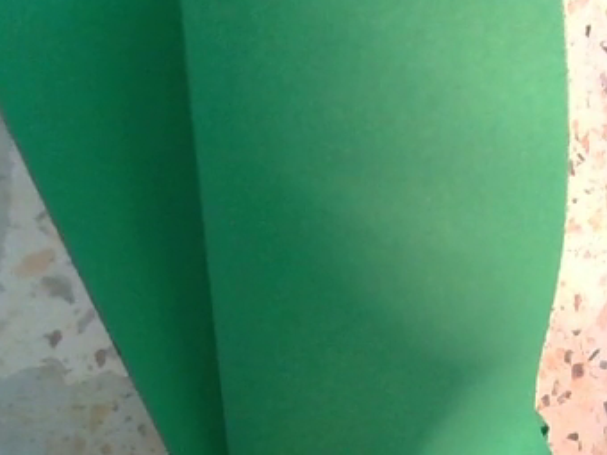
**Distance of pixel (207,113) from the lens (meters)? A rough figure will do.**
0.08

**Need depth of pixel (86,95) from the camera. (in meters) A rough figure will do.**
0.07

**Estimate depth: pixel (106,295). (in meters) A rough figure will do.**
0.07

